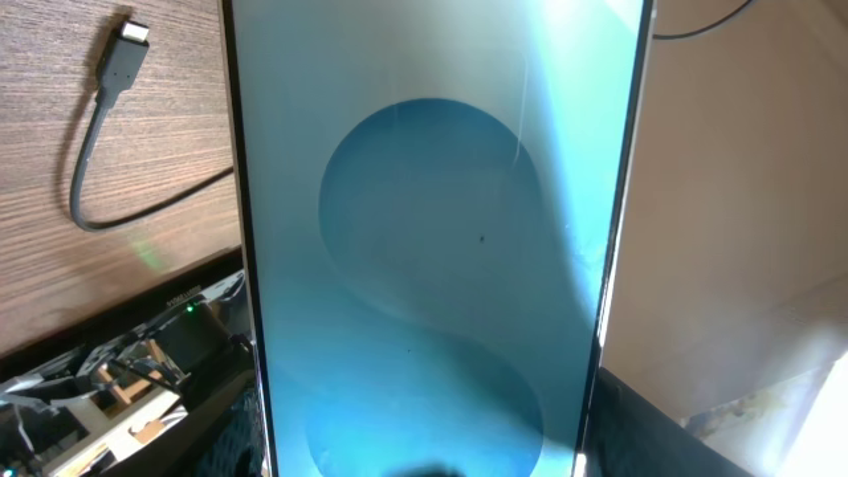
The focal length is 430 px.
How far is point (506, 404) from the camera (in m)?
0.089
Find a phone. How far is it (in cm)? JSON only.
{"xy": [433, 114], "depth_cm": 7.1}
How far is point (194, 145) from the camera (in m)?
0.260
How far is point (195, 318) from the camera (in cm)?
45.2
